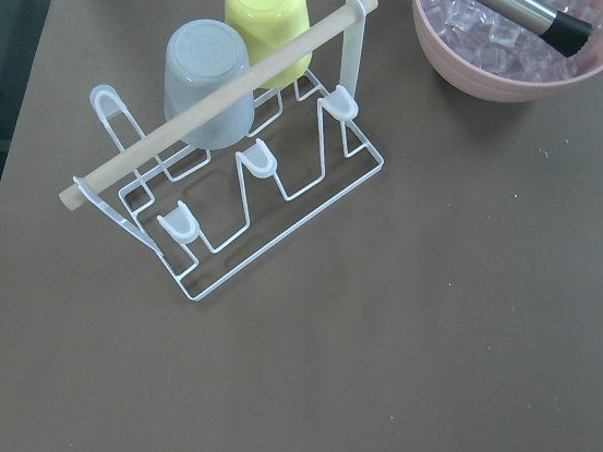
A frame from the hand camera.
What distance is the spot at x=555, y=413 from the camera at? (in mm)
It's 446 millimeters away.
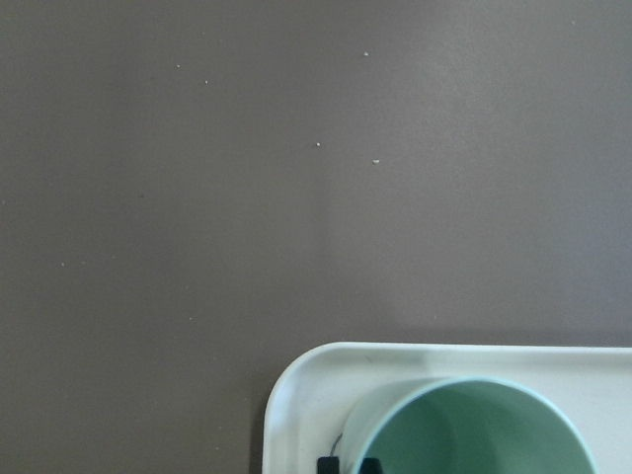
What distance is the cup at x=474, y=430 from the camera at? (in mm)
It's 206 millimeters away.
